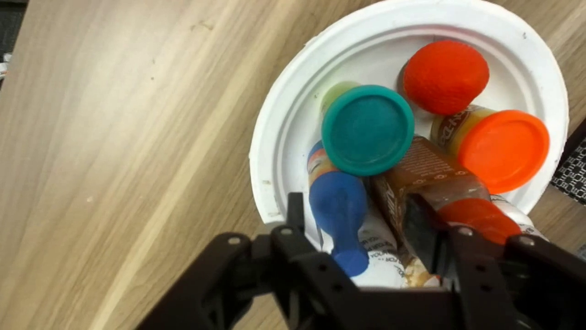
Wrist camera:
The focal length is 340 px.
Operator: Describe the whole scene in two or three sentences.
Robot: A round white dish holding several small containers and a rounded red-orange object sits on a wood-grain surface. The containers have teal, orange, blue and red tops. A black gripper reaches in from the bottom edge of the photo.
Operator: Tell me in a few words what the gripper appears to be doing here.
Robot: Reaching for items on a plate
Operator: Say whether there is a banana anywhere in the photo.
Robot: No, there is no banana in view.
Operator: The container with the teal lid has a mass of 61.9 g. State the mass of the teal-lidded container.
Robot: 61.9 g
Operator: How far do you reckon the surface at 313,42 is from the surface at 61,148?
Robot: 0.185 m.
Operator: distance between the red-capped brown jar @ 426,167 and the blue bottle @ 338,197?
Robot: 0.054 m.
